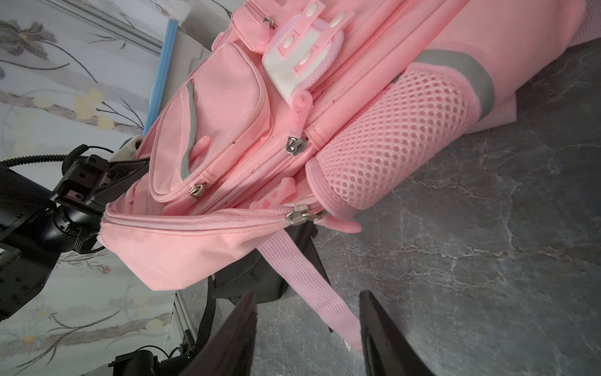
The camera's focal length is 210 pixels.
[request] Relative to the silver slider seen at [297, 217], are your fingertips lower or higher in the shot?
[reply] Lower
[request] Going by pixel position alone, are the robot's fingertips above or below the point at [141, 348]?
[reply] Above
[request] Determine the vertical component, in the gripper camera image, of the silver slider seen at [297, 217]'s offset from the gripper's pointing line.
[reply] 1.8 cm up
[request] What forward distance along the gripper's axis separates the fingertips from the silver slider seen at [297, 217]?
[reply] About 3.7 cm
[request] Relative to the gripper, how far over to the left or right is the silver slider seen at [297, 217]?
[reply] 0.4 cm to the left
